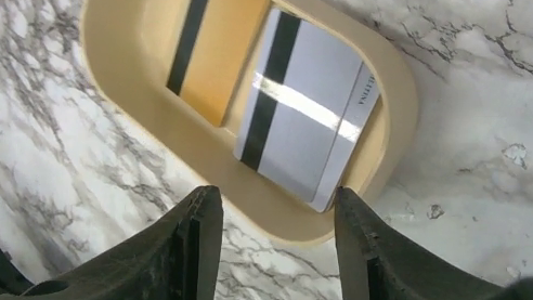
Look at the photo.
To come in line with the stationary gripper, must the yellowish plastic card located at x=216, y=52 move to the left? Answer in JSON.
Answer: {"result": false}
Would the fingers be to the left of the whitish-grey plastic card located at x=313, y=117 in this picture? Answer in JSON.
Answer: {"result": true}
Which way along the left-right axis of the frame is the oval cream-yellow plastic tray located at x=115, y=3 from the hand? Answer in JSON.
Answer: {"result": "left"}
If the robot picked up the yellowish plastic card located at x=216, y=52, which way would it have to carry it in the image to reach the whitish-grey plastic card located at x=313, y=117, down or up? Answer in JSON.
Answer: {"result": "down"}
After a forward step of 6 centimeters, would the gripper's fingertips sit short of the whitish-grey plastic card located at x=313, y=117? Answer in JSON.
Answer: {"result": true}
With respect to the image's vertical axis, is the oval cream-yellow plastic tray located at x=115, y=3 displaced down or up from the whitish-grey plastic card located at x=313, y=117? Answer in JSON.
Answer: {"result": "up"}
